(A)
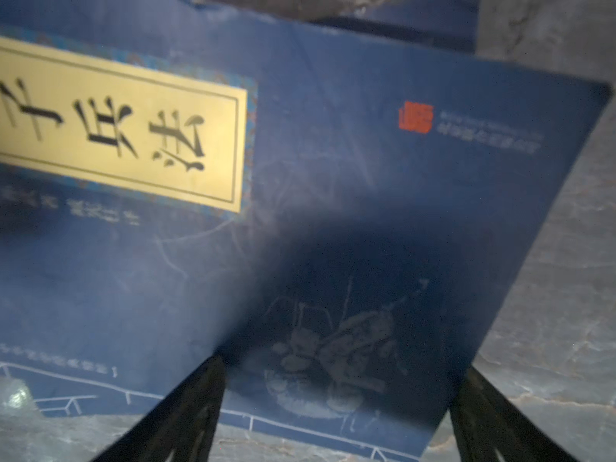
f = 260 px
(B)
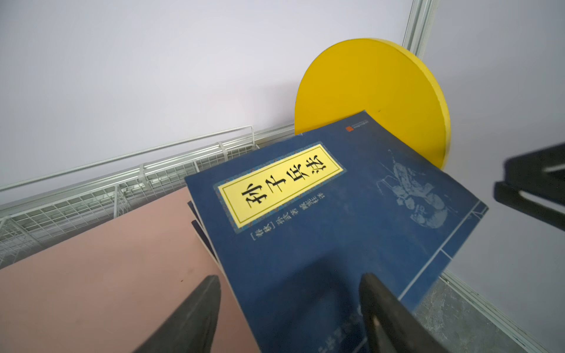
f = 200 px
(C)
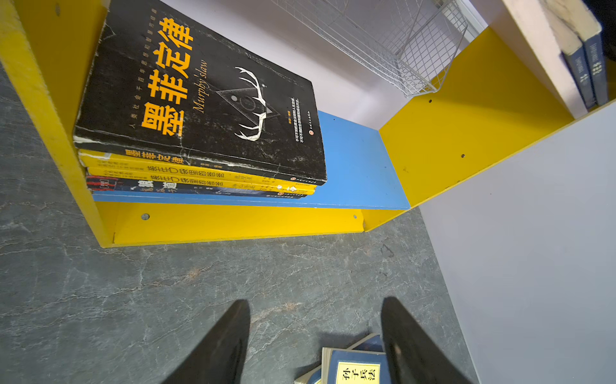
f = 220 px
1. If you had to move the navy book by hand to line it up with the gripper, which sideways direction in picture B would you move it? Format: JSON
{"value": "left"}
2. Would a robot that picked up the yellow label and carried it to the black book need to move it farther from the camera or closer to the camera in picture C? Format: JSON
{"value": "closer"}
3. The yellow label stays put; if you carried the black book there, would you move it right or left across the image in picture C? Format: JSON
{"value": "right"}
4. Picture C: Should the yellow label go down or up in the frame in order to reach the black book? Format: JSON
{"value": "up"}
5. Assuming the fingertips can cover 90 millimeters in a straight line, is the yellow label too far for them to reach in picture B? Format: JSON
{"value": false}
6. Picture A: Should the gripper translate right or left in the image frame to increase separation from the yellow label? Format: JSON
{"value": "right"}
